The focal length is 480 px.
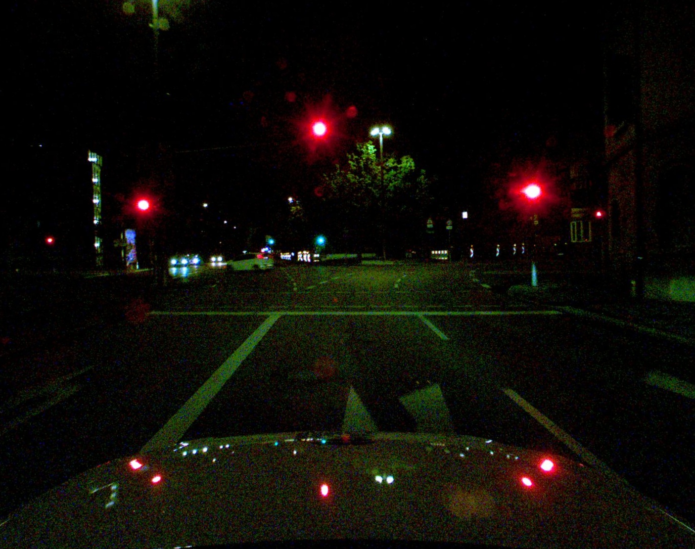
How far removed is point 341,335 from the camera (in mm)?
8576

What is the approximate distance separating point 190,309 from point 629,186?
1227 cm

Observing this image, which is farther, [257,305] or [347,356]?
[257,305]

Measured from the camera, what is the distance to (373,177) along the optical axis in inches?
1920

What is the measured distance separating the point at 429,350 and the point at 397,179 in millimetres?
44869

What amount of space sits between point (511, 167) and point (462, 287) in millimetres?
4565

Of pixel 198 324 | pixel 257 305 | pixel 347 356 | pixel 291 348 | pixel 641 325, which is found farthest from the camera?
pixel 257 305

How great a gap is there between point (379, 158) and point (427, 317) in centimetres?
4252

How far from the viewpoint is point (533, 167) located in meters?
16.7

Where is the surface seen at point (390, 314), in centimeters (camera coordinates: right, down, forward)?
(97, 90, 1125)

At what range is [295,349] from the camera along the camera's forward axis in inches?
295

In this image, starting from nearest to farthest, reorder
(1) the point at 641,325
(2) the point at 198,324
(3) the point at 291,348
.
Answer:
(3) the point at 291,348
(1) the point at 641,325
(2) the point at 198,324

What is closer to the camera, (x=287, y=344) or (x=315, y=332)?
(x=287, y=344)

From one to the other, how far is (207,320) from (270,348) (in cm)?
374

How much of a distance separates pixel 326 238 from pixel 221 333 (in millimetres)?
57999

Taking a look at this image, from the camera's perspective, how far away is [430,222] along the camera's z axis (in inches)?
1818

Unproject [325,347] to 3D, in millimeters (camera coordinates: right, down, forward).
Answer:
(-360, 1128, 7577)

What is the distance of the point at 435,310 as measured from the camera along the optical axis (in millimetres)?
11721

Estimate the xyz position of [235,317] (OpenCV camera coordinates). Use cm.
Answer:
(-260, 97, 1103)

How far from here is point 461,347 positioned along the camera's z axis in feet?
24.3

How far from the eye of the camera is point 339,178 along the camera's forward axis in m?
48.0

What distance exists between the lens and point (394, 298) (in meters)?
14.8

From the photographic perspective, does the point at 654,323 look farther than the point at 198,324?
No
